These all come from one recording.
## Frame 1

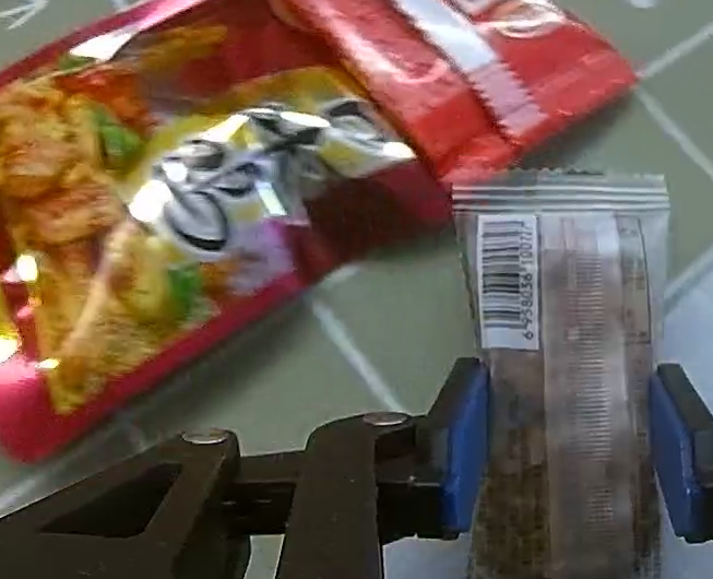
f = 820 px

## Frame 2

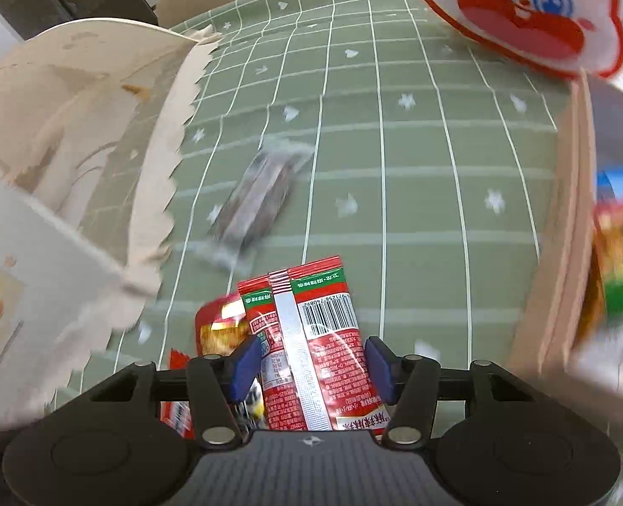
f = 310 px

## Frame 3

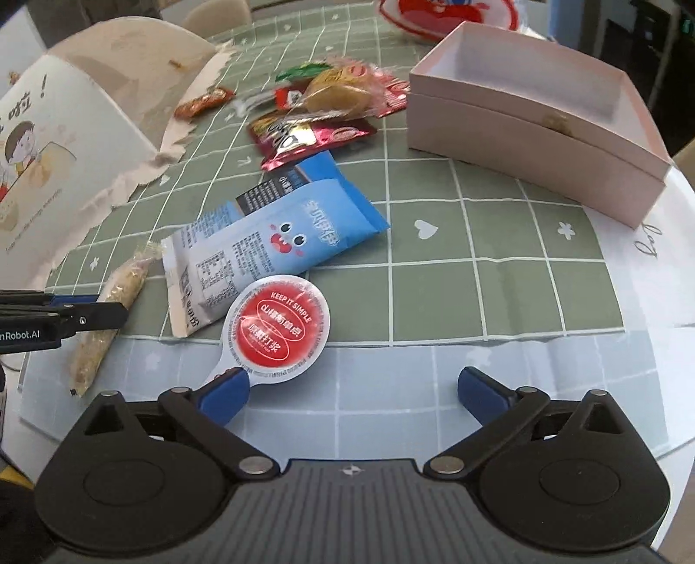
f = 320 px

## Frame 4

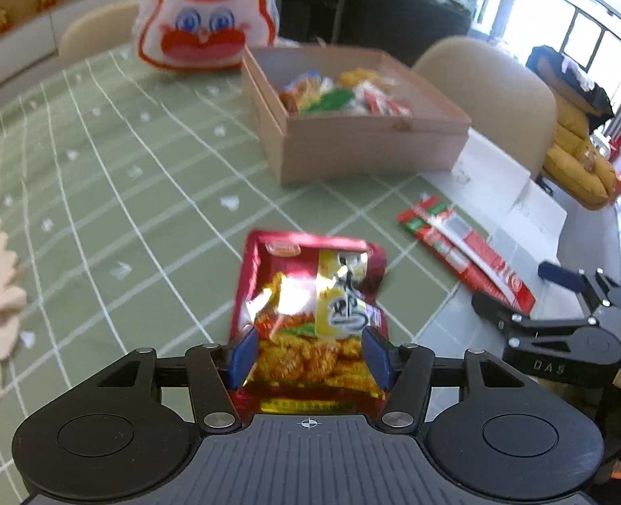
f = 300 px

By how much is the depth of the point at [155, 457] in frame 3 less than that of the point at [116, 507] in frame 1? 4 cm
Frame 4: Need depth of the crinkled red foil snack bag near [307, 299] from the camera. Around 17 cm
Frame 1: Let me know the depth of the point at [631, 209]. Around 15 cm
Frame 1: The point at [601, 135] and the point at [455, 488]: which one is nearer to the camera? The point at [455, 488]
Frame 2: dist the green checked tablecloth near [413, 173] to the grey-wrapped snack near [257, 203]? Around 11 cm
